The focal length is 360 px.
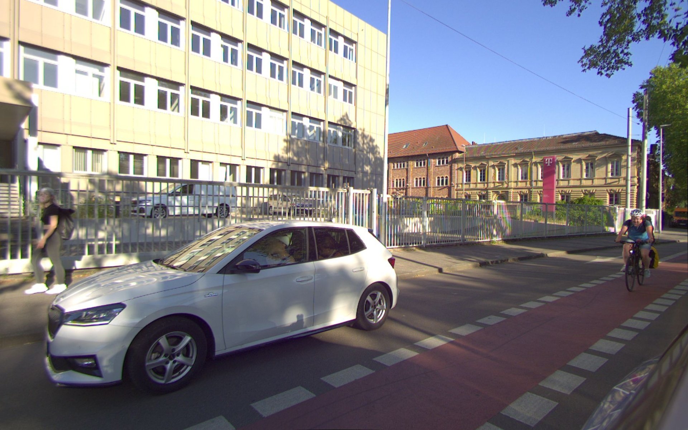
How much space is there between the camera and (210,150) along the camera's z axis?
2745 centimetres

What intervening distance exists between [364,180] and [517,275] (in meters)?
32.3

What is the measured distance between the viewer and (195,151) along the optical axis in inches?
1050

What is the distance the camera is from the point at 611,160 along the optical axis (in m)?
46.2

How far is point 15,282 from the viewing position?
631 centimetres

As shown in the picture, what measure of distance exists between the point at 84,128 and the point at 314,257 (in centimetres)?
2332

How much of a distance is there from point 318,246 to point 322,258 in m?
0.65

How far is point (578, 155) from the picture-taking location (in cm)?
4869

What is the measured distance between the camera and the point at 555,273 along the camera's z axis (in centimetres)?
906

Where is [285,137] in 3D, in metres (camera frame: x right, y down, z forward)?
(-4.93, -6.54, 32.72)

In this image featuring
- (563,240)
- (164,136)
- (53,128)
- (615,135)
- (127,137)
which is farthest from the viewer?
(615,135)

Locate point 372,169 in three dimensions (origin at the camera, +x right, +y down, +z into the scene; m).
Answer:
(3.93, -4.64, 41.63)

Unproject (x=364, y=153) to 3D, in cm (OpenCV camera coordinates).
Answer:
(287, -626, 4053)

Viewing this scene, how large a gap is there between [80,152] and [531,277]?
2524cm

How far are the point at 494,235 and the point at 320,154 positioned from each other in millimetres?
21764

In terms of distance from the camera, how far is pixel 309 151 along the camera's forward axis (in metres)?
34.8

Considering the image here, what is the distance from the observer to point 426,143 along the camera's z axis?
6679 cm

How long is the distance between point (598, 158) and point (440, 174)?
2305cm

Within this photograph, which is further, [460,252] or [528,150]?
[528,150]

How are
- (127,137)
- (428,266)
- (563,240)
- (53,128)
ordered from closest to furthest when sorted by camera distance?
(428,266) → (563,240) → (53,128) → (127,137)

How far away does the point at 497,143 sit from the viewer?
60.1 m

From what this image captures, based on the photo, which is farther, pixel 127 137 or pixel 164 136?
pixel 164 136

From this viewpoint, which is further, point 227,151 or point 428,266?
point 227,151
